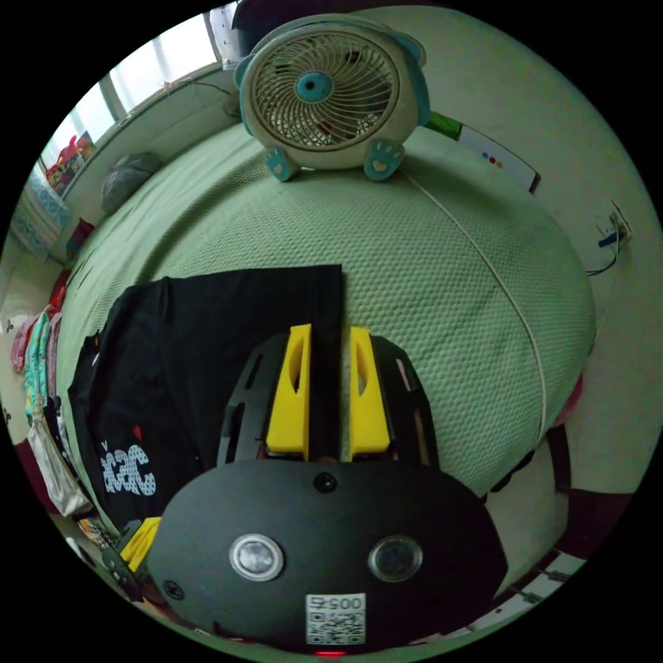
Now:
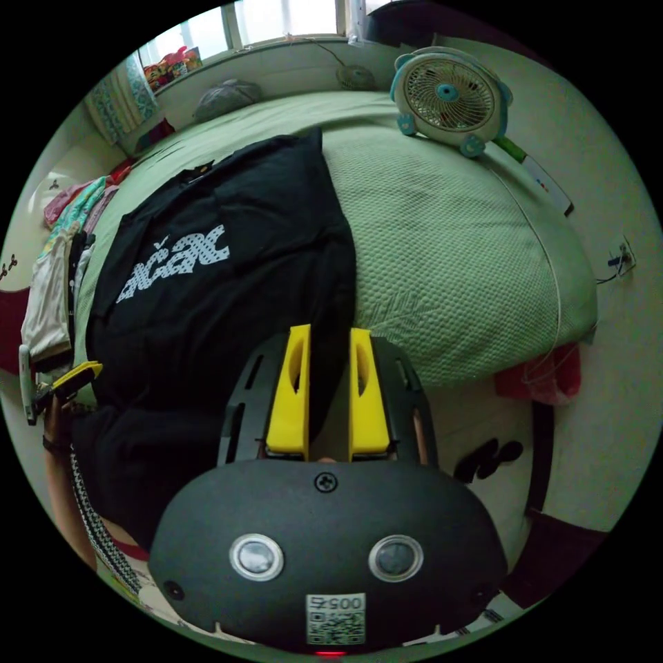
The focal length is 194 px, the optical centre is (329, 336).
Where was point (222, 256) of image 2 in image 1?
[149, 490]
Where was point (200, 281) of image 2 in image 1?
[150, 507]
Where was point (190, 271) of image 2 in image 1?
[138, 493]
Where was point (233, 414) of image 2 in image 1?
on the gripper
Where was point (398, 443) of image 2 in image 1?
on the gripper
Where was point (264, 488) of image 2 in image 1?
on the gripper
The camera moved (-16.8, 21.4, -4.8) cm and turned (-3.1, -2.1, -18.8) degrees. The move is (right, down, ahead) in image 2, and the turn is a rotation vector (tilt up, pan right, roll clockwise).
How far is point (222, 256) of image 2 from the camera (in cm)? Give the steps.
Match in image 1: (149, 490)
Lens distortion: too large to triangulate
Depth ≈ 20.7 cm
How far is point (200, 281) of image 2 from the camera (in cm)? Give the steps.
Match in image 1: (150, 507)
Lens distortion: too large to triangulate
Depth ≈ 20.2 cm
